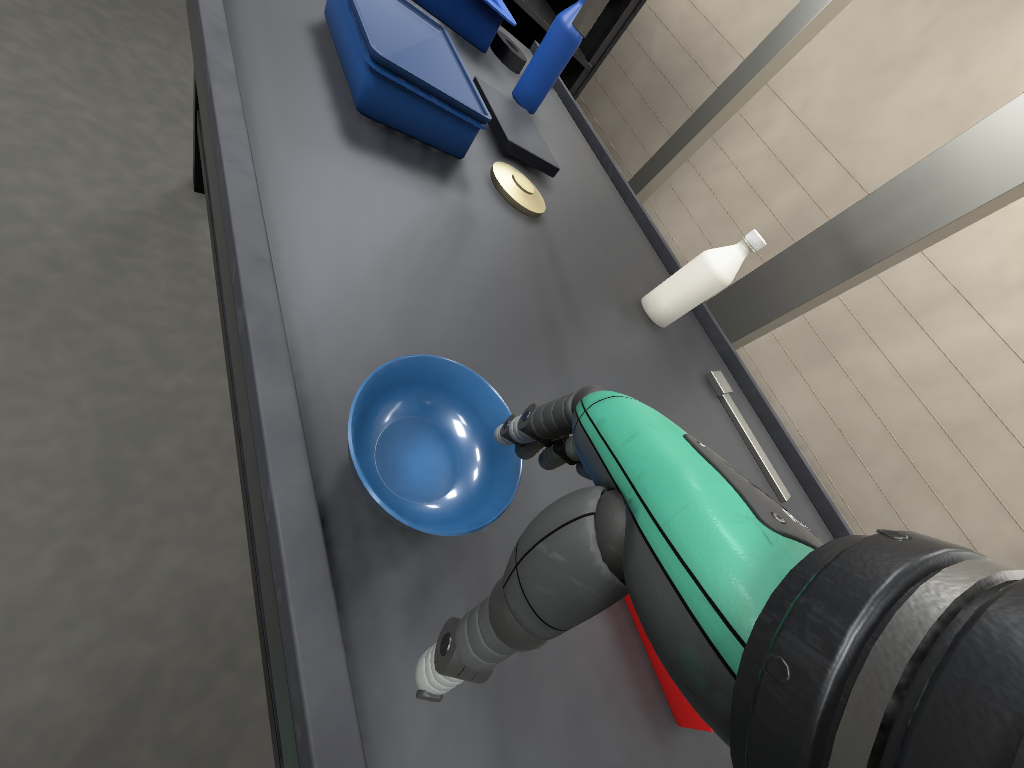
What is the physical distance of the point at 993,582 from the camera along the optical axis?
48 millimetres

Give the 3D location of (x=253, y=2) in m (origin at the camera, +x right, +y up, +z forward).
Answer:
(-0.302, 0.446, 0.422)

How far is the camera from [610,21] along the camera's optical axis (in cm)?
233.9

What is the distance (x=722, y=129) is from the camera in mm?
3001

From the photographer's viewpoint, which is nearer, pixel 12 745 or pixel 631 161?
pixel 12 745

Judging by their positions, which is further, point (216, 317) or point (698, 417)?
point (216, 317)

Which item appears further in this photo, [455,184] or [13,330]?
[13,330]

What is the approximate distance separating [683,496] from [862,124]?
370.8 cm

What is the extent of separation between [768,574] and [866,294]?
338.9cm

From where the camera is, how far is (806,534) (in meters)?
0.078

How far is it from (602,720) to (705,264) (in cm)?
62.9

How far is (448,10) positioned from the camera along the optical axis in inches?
31.30

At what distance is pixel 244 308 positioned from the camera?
21.8 cm

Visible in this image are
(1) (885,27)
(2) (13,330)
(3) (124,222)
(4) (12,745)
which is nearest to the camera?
(4) (12,745)

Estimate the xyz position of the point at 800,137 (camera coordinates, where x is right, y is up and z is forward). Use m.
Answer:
(2.108, 1.801, 2.641)

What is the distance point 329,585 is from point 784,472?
2.858 feet

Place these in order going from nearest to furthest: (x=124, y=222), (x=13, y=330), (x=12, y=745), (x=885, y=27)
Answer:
(x=12, y=745), (x=13, y=330), (x=124, y=222), (x=885, y=27)

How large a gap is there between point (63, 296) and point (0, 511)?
50.2cm

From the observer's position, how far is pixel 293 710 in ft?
0.550

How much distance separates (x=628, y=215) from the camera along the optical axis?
3.239 ft

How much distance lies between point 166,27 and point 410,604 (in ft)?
7.827

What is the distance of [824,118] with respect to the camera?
2.541 m

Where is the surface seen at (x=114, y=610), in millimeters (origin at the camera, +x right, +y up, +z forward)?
(-754, -430, 685)
